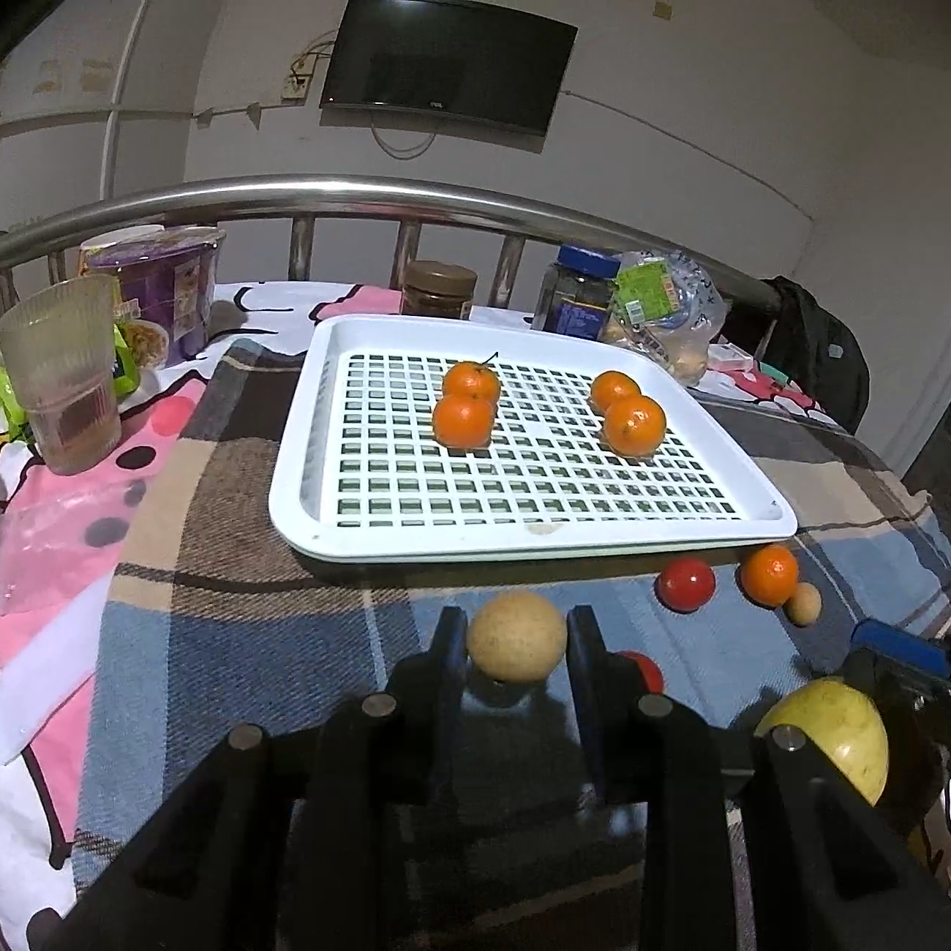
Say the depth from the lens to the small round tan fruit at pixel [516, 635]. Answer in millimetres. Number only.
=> 108
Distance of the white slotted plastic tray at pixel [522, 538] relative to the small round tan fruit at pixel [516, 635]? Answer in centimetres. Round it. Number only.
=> 8
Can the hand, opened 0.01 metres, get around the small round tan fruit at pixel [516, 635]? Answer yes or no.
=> no
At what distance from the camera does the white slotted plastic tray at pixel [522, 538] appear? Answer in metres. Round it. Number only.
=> 0.19
